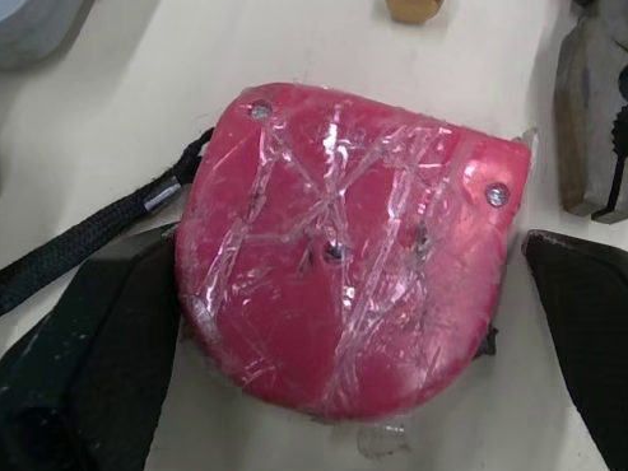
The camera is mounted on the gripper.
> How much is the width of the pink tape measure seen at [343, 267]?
That'd be about 56 millimeters.
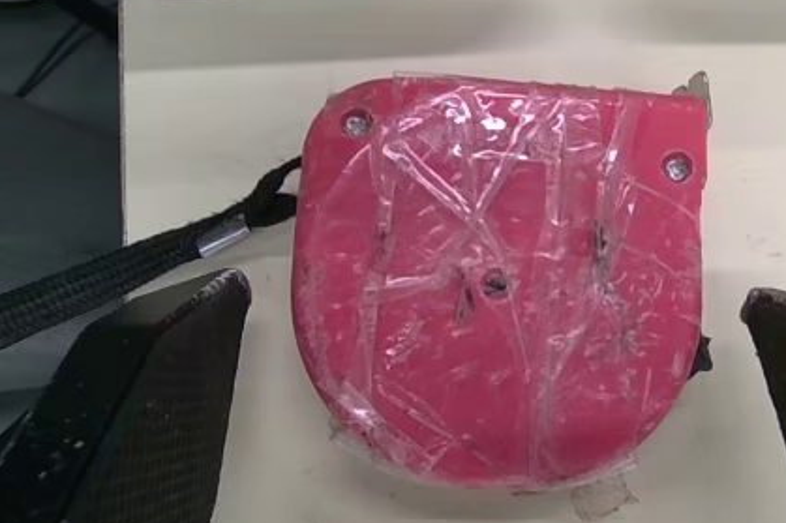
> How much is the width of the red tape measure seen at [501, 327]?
That'd be about 53 millimeters.
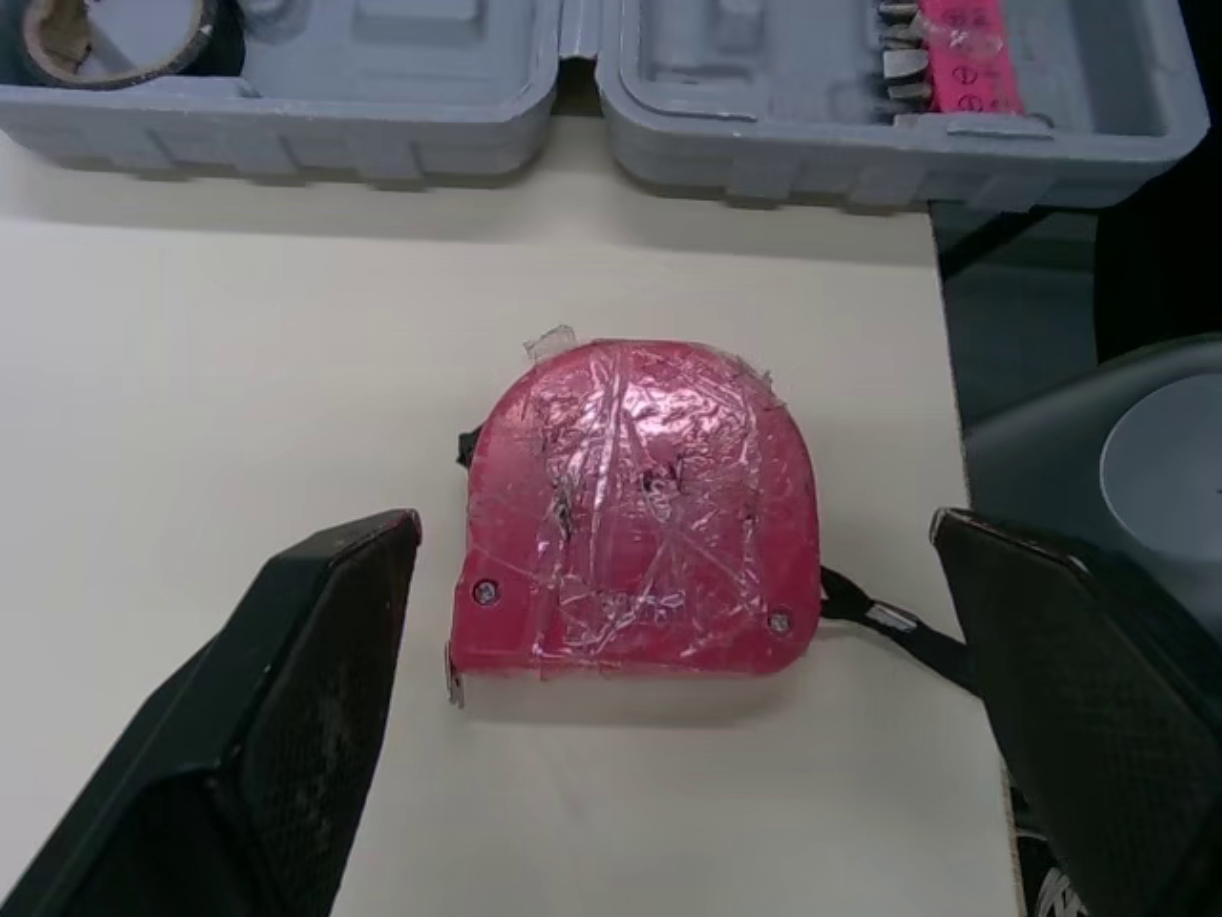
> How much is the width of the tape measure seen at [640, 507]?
That'd be about 56 millimeters.
